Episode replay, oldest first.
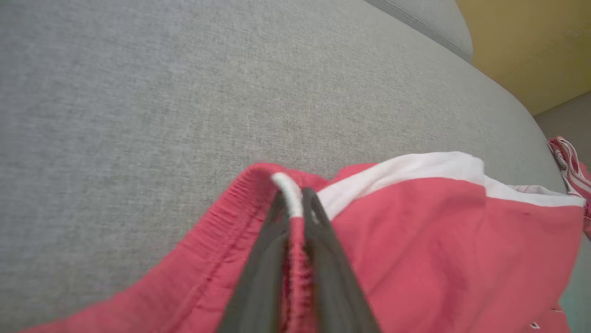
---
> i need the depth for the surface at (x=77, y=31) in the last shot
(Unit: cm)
Close to 10.0 centimeters.
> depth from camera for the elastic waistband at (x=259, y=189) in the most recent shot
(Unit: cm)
It's 10.3 centimeters away.
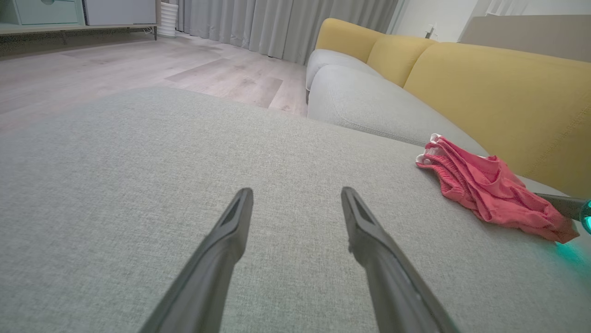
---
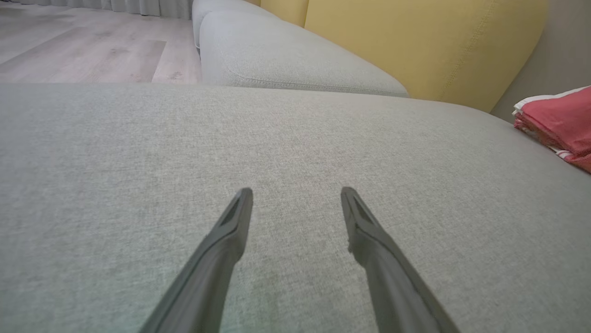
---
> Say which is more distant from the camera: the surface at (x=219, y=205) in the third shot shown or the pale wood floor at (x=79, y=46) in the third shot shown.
That's the pale wood floor at (x=79, y=46) in the third shot shown.
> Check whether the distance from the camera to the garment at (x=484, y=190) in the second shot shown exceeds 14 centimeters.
yes
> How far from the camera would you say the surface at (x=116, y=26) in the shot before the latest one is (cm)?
Around 183.6 centimeters.
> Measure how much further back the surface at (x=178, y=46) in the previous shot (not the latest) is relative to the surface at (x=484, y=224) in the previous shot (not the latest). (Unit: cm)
Depth difference is 214.0 centimeters.
